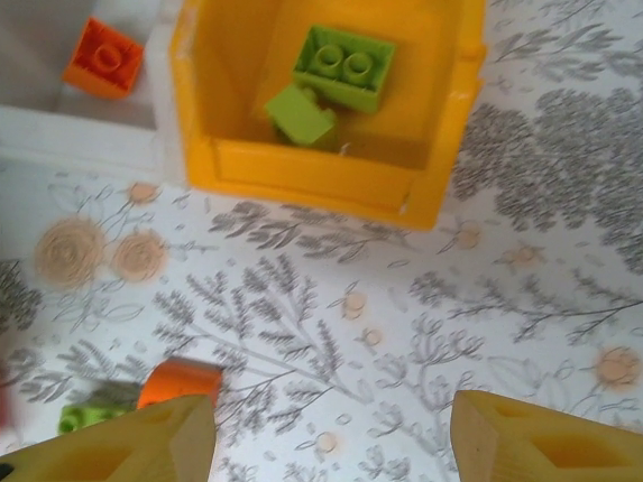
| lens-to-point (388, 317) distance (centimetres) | 22.0 |
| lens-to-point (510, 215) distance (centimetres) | 22.6 |
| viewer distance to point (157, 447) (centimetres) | 6.8 |
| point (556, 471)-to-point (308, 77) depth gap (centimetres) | 16.6 |
